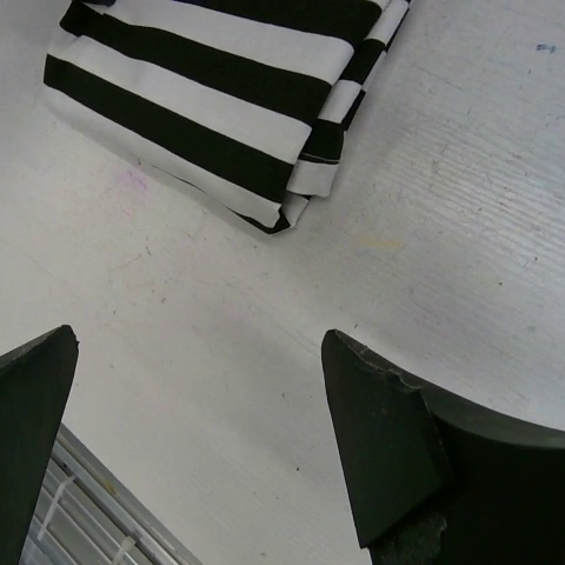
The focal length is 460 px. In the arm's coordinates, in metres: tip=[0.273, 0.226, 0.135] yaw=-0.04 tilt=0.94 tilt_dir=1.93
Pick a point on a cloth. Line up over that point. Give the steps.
Cloth: at (236, 94)
Going straight down, the gripper lands at: (306, 310)
Gap right in the picture: about -0.026 m
Gap up in the picture: about 0.110 m
Picture right, in the arm's axes = (cos(yaw), sin(yaw)) = (cos(-0.04), sin(-0.04)) = (0.999, -0.040)
Picture up, in the arm's axes = (-sin(yaw), cos(yaw)) = (0.040, 0.999)
Move = gap right * picture right + gap up * picture up = -0.026 * (0.999, -0.040) + 0.110 * (0.040, 0.999) = (-0.022, 0.111) m
New position = tip + move = (0.273, 0.226) + (-0.022, 0.111) = (0.251, 0.337) m
Length of the move = sqrt((-0.022)^2 + 0.111^2) = 0.113 m
Already lined up (within 0.02 m)? 0.113 >= 0.02, so no
